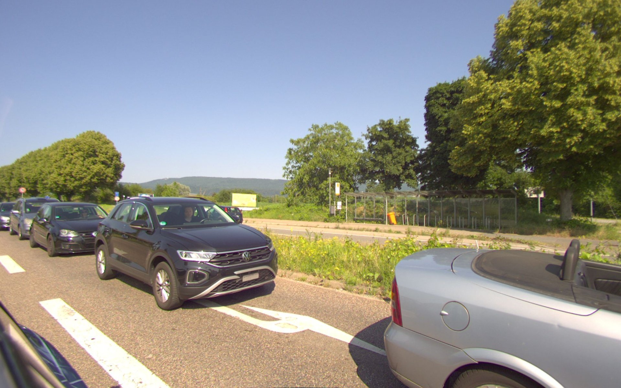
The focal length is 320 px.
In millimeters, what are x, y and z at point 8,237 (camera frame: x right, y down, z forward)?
(-12607, 1848, 13688)

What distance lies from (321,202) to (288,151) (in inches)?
299

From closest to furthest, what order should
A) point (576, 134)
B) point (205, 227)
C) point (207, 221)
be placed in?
point (205, 227)
point (207, 221)
point (576, 134)

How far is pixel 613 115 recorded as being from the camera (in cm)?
1405

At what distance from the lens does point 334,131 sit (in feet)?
115

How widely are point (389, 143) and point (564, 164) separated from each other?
14593mm

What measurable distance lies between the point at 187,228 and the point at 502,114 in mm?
18776

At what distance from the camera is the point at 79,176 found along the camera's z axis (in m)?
64.6

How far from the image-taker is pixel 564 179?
59.9 ft

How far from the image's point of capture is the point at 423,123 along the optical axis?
101 feet

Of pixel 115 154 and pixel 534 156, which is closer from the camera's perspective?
pixel 534 156

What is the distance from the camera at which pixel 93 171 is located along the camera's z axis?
66.7m

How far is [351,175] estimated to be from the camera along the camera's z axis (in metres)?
34.2

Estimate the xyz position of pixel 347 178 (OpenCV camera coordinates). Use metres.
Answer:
(4.44, -1.49, 34.43)

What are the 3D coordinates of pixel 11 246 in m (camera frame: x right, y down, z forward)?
(-9.82, 1.74, 10.78)

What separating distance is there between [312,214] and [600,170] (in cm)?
2024

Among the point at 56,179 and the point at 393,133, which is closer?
the point at 393,133

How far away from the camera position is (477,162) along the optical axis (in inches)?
826

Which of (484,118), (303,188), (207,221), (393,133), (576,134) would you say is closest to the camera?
(207,221)

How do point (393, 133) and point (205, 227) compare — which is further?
point (393, 133)

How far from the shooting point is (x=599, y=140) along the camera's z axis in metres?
14.6

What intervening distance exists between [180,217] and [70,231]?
4.61m

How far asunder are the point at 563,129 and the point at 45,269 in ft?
64.8
